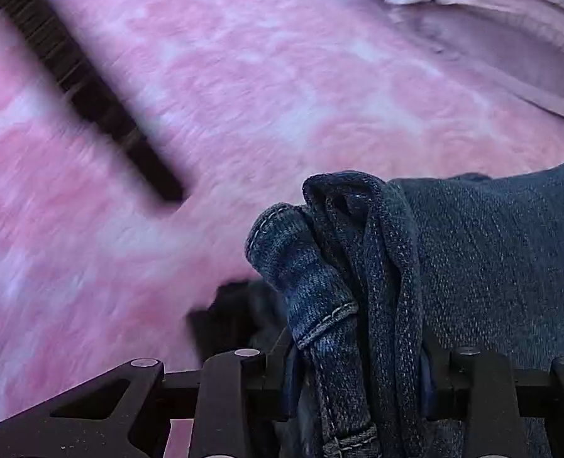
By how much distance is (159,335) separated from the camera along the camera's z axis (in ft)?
0.792

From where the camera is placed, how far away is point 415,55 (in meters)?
0.573

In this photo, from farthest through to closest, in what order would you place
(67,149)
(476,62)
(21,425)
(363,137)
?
(476,62) → (363,137) → (67,149) → (21,425)

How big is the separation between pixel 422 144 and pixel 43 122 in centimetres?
35.1

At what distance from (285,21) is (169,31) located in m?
0.151

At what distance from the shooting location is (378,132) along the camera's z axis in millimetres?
442

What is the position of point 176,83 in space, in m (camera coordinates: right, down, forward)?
(-0.093, -0.123, 0.384)

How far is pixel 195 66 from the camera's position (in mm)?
407

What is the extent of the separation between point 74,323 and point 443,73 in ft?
1.742

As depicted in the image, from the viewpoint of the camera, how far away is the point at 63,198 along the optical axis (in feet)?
0.898

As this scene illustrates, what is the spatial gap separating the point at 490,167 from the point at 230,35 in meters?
0.313

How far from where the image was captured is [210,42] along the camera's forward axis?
0.441m

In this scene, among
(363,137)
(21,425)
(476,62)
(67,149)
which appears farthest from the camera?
(476,62)

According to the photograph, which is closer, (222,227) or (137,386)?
(137,386)

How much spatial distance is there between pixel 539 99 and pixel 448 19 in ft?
0.596

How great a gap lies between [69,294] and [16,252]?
1.69 inches

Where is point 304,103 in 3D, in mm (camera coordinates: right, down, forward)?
(20, -117, 427)

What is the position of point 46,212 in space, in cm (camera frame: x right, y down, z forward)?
(-14.5, -0.9, 26.3)

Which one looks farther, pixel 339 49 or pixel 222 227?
pixel 339 49

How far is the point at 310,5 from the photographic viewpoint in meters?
0.562

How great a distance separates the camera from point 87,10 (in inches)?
16.18

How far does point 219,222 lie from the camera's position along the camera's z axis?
30.6 cm

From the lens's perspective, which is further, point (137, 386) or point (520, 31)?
point (520, 31)
